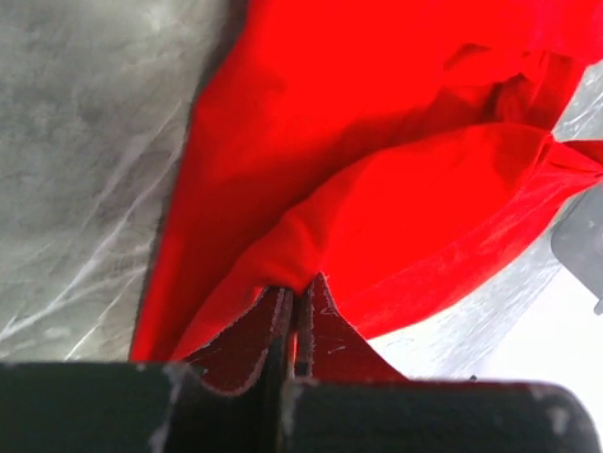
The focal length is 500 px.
The camera sees point column 475, row 363 at a depth of 75.1 centimeters.
The distance between the lens and point column 126, row 353 is 20.3 centimeters.
From where the picture was taken, point column 192, row 227 is about 17.3 centimeters away.
Of point column 364, row 145 and point column 83, row 274, the one in front from the camera's view is point column 83, row 274.
From the look of it, point column 344, row 332 is 9.5 centimeters from the camera.
